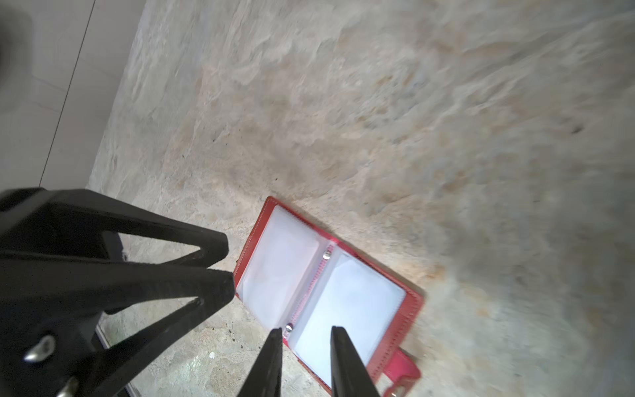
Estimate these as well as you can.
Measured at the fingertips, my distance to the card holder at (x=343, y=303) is 9.7 cm.
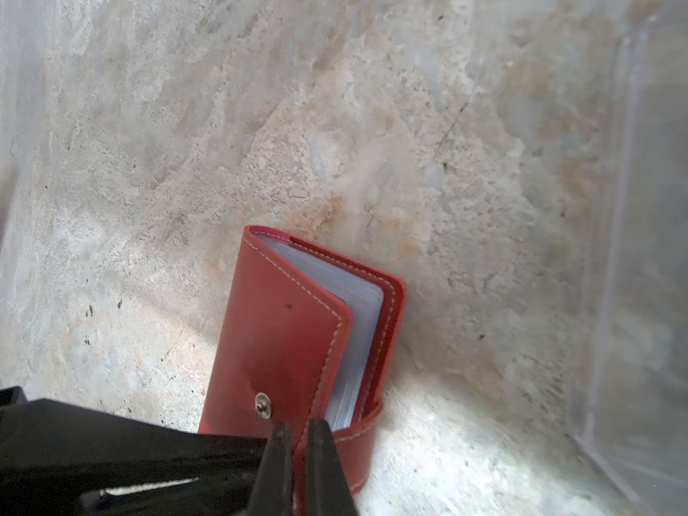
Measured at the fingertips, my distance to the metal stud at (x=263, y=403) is 3.7 cm.
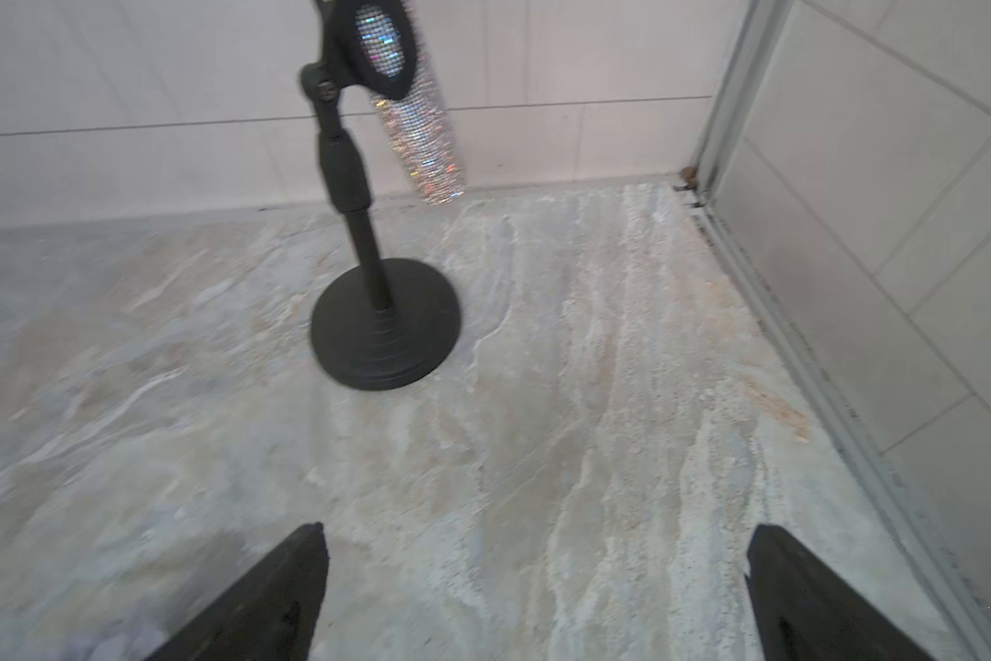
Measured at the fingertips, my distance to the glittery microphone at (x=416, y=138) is 22.9 cm.
